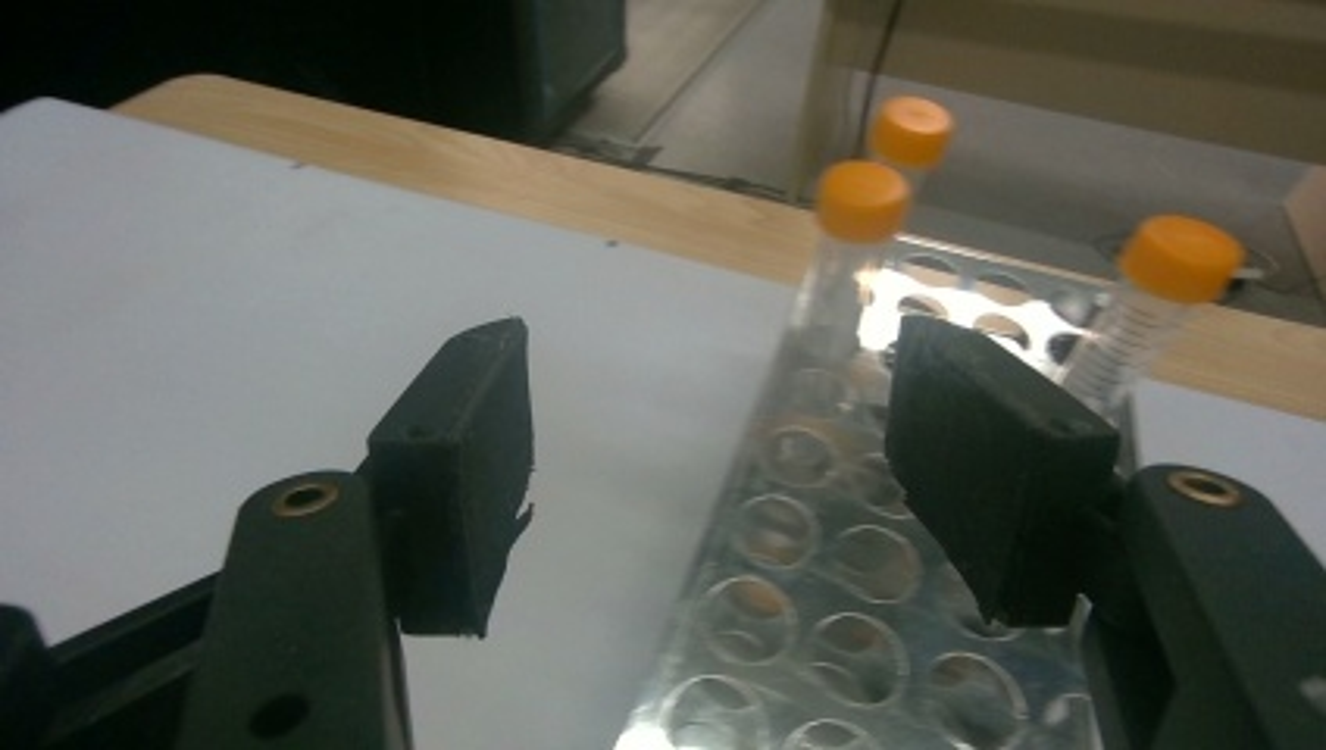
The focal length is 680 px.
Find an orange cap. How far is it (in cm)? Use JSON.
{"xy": [1180, 257], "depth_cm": 14.9}
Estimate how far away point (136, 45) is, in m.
1.123
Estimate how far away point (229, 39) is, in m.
1.256
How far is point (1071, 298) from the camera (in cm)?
22.2
